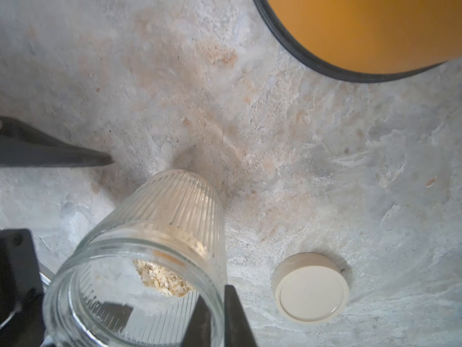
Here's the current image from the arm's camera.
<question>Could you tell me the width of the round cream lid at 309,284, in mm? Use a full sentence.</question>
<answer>To fit around the round cream lid at 309,284, the fingers should spread 78mm.</answer>
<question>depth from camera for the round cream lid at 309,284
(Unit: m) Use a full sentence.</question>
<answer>The round cream lid at 309,284 appears at a camera distance of 0.218m.</answer>
